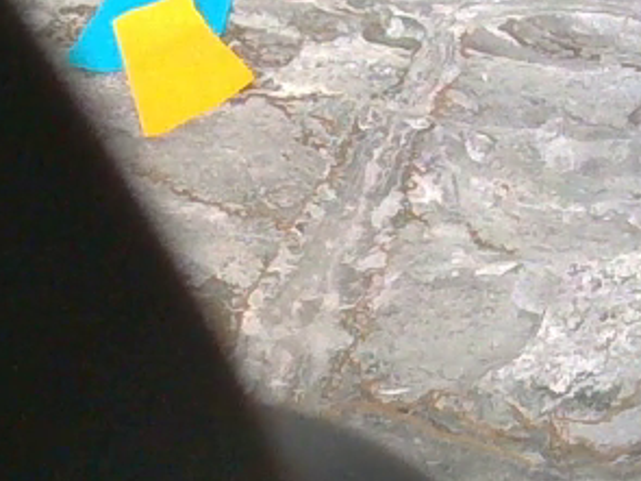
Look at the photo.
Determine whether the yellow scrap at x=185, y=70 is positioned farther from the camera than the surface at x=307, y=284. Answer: yes
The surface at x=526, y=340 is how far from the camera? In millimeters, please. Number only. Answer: 298
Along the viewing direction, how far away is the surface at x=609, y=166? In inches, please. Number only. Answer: 13.0
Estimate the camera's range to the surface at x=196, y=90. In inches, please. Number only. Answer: 14.1
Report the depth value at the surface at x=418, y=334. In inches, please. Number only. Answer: 11.8
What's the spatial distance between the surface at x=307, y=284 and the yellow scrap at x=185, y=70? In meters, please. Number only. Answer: 0.116
